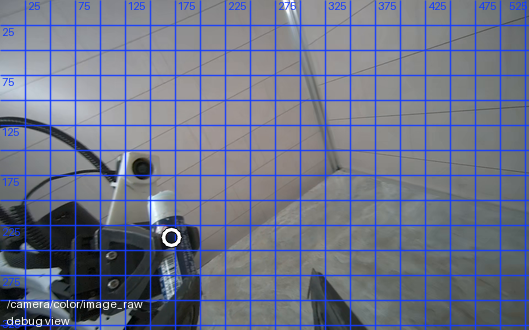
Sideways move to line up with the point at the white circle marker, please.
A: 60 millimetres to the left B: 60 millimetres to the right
A
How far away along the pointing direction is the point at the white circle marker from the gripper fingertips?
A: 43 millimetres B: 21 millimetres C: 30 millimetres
A
